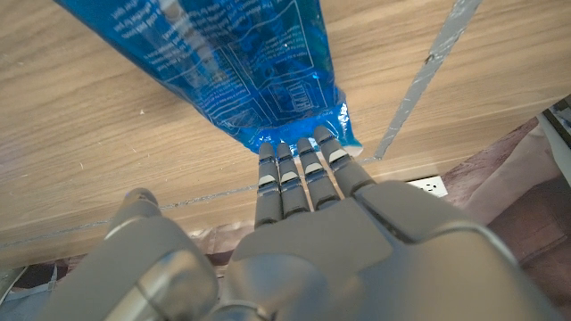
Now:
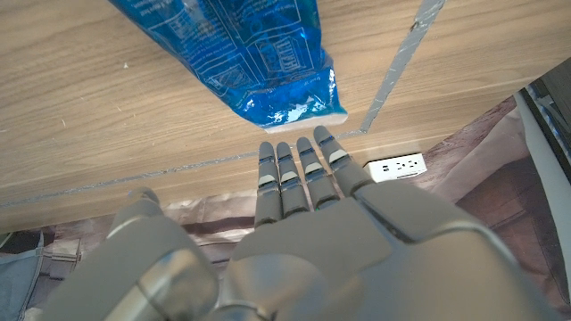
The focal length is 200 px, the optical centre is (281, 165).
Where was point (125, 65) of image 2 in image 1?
[141, 112]
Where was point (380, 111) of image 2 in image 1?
[395, 138]
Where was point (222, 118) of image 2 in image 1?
[234, 153]
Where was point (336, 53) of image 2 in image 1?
[349, 88]
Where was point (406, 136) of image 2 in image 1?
[423, 160]
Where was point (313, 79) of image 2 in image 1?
[325, 114]
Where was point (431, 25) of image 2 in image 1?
[446, 56]
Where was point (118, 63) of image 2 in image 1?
[134, 111]
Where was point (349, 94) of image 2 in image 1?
[362, 125]
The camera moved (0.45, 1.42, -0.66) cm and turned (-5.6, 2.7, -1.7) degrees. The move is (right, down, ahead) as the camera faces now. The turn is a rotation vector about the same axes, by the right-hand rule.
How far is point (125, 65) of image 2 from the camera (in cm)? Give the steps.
In image 1: (141, 112)
Lens distortion: small, but non-square pixels can throw off triangulation
Depth by eye ~ 16.1 cm
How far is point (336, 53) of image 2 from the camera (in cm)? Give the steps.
In image 1: (349, 88)
Lens distortion: small, but non-square pixels can throw off triangulation
Depth by eye ~ 18.0 cm
